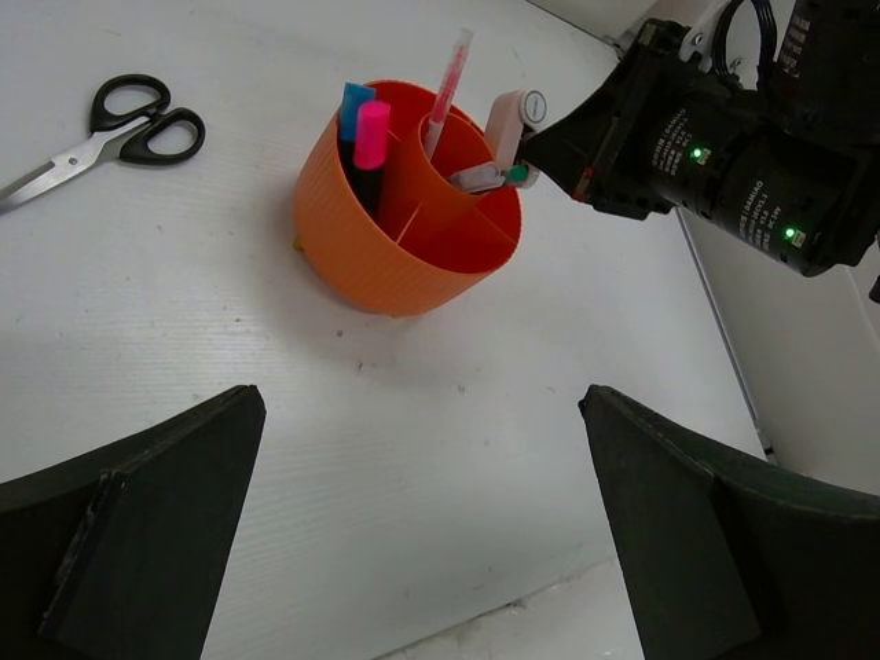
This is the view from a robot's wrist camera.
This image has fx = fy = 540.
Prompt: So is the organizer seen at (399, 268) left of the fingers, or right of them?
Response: left

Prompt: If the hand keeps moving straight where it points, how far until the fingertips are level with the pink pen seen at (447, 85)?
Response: approx. 23.8 centimeters

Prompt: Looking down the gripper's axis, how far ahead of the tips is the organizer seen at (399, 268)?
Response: approx. 15.8 centimeters

